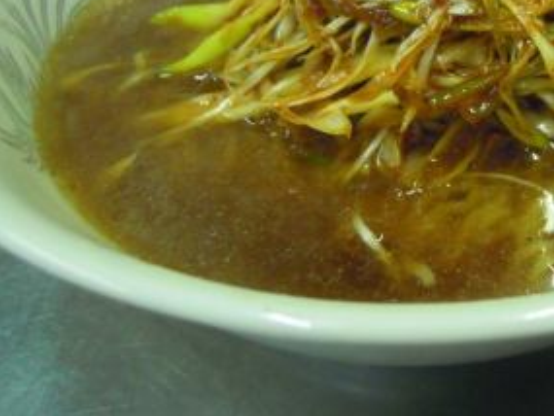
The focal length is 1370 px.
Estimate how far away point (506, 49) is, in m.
0.270
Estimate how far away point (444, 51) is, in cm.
27.2
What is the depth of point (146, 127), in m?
0.277
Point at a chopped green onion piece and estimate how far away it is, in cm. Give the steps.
Pixel: (216, 45)
Edge pixels: (164, 72), (263, 14)
Span in pixels = √((263 - 164)² + (72 - 14)²) = 115 px
True span ≈ 2.4 cm
Distance = focal length · true span / span in pixels = 1370 · 2.4 / 115 = 28.6 cm
